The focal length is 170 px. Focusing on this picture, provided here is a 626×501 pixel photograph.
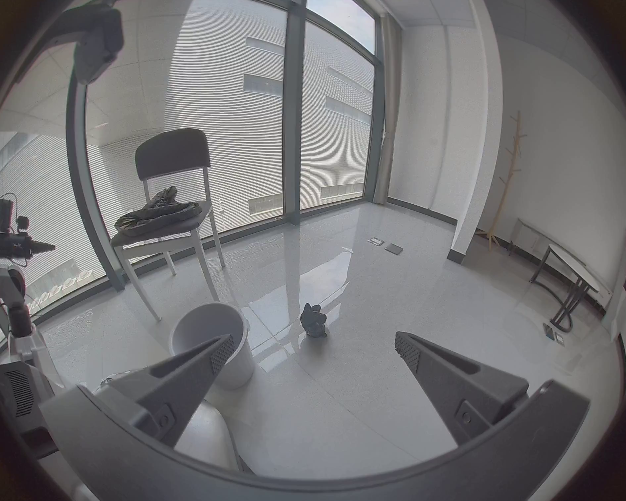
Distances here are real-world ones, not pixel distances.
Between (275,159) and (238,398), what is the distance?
1.576m

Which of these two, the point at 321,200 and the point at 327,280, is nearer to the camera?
the point at 327,280

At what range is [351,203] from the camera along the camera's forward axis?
229.3 centimetres

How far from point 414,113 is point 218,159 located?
255.0 centimetres

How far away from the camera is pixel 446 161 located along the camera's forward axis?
1.783m

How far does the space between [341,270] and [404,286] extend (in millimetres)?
396

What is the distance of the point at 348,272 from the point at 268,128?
1269mm

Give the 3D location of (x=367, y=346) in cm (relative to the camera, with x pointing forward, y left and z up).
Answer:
(62.4, -22.1, -39.0)

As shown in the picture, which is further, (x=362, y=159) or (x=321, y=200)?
(x=362, y=159)

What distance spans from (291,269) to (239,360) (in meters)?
0.690

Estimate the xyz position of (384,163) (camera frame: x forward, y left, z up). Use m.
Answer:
(2.164, -1.009, 1.231)

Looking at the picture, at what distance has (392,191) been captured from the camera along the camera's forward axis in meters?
2.480

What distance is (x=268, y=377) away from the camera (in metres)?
0.504

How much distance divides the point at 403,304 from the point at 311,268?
1.858 ft

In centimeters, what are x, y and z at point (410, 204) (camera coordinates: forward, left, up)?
(236.7, -149.9, 71.1)

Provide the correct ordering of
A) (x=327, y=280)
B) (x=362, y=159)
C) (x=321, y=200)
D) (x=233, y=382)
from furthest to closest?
(x=362, y=159) → (x=321, y=200) → (x=327, y=280) → (x=233, y=382)

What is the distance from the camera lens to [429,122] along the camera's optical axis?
170.2cm

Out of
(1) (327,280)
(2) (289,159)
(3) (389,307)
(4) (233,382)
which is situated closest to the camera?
(4) (233,382)

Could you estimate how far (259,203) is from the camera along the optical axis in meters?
1.427

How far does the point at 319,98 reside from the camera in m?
1.342

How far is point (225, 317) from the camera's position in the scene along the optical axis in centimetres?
49.6

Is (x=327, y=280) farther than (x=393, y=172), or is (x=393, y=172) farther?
(x=393, y=172)

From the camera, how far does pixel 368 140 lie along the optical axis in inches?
83.92
